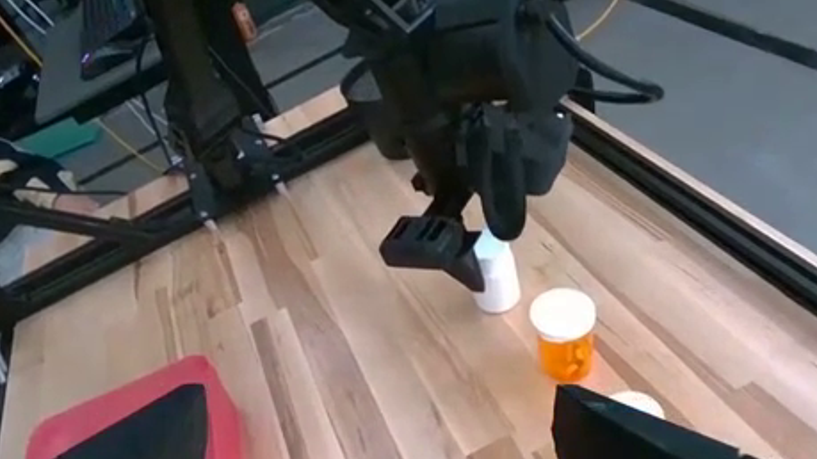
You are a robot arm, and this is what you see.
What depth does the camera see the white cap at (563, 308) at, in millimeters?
420 mm.

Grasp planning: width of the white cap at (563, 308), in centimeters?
4 cm.

